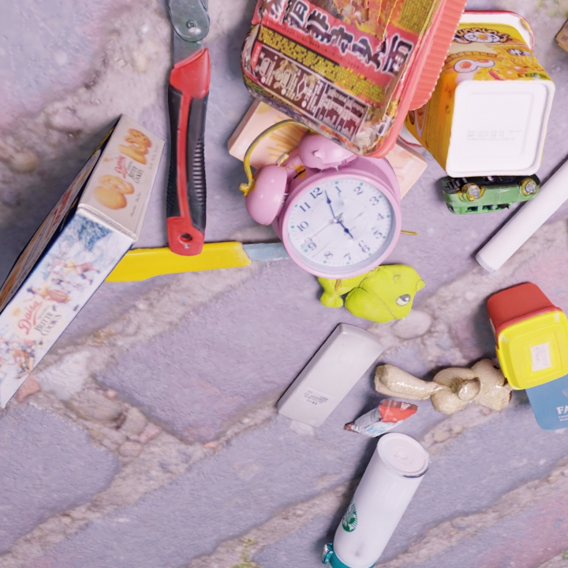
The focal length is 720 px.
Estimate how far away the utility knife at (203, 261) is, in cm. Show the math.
Edges: (113, 268), (283, 245)
Physical span parallel to the image plane: about 16.1 cm
Span in the image = sqrt((283 - 113)^2 + (268 - 245)^2) = 172 px
Depth = focal length * physical span / span in the image = 720 * 16.1 / 172 = 67.4 cm
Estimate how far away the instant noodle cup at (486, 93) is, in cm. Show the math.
Edges: (477, 10), (477, 176)
Physical span parallel to the image plane: about 13.2 cm
Span in the image = 176 - 10 = 166 px
Depth = focal length * physical span / span in the image = 720 * 13.2 / 166 = 57.3 cm
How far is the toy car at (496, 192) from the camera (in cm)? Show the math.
Edges: (442, 190), (539, 188)
Physical span parallel to the image plane: about 9.1 cm
Span in the image = sqrt((539 - 442)^2 + (190 - 188)^2) = 97 px
Depth = focal length * physical span / span in the image = 720 * 9.1 / 97 = 67.5 cm
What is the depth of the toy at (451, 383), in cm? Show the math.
Edges: (376, 391), (508, 384)
Physical span parallel to the image plane: about 14.7 cm
Span in the image = sqrt((508 - 376)^2 + (391 - 384)^2) = 132 px
Depth = focal length * physical span / span in the image = 720 * 14.7 / 132 = 80.2 cm
